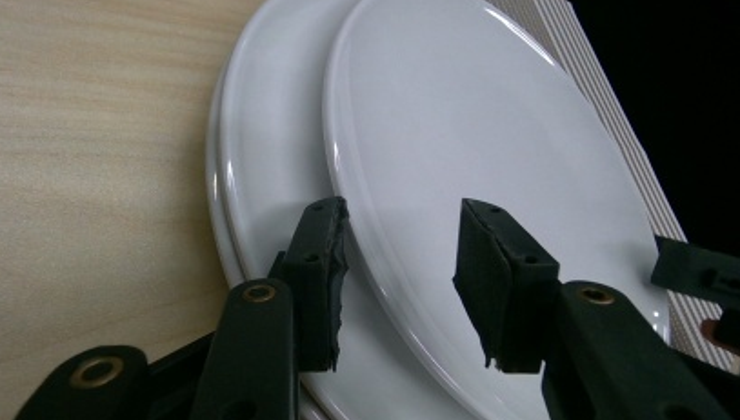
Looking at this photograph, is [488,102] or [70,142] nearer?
[70,142]

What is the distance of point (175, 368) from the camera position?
6.1 cm

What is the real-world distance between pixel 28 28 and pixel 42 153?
0.035 metres

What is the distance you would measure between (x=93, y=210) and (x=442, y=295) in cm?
9.3

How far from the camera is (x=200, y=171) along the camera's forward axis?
0.113m

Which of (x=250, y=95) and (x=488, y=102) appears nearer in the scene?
(x=250, y=95)

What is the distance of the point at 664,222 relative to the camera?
408mm

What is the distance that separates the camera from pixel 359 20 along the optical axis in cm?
15.3

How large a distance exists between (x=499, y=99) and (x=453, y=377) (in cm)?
15.6

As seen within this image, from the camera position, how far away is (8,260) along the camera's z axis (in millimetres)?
79

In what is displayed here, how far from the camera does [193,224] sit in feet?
0.347

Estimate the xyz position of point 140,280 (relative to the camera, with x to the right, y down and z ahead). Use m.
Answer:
(-0.055, 0.017, 0.093)

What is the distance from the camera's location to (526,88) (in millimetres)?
218

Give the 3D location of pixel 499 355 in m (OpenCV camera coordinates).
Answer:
(0.024, 0.027, 0.073)

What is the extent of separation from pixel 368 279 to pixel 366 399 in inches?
1.06

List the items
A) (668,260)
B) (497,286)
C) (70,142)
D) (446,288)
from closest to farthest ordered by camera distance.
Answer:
(497,286)
(70,142)
(446,288)
(668,260)

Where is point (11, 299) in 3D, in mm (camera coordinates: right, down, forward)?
(-72, 18, 77)

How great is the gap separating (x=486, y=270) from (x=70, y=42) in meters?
0.120

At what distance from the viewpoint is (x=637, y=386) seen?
0.049m

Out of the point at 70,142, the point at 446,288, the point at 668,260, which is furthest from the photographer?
the point at 668,260

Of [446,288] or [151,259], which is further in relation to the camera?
[446,288]

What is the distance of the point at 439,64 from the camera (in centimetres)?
18.8

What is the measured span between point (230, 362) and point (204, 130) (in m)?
0.085
